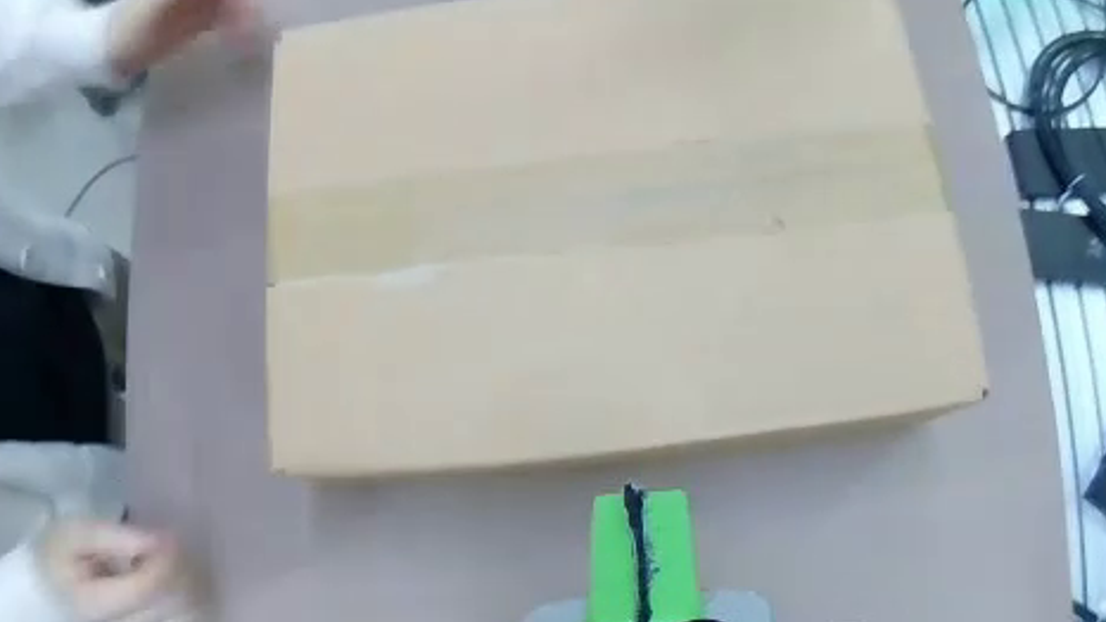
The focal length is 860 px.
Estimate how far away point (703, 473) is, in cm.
48.5
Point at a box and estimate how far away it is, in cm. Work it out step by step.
Position in the image: (611, 217)
Edge pixels: (268, 260), (937, 179)
Apparent size = √((937 - 268)² + (260 - 179)²) = 674 px
True size ≈ 34.4 cm
Distance = focal length · true size / apparent size = 860 · 34.4 / 674 = 43.9 cm
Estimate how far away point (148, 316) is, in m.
0.529
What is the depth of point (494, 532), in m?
0.486
